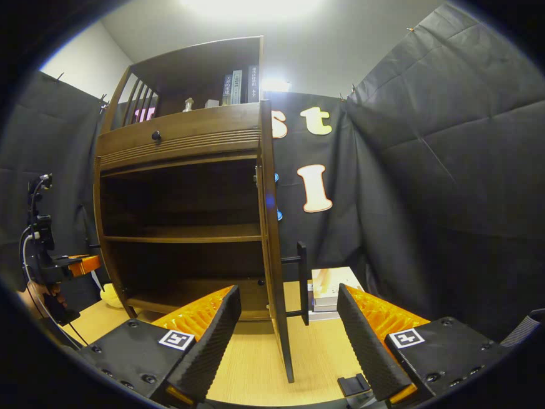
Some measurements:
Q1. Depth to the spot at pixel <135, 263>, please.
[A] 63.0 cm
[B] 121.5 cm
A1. A

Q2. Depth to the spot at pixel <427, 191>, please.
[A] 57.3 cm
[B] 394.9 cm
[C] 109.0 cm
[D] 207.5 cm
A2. A

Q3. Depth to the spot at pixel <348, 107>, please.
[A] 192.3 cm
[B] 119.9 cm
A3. B

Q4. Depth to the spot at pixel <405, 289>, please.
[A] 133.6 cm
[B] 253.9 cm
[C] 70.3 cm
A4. C

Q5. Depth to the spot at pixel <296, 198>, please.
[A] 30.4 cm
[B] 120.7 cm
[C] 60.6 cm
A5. B

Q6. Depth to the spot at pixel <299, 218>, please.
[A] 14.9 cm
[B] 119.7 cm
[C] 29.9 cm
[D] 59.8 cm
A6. B

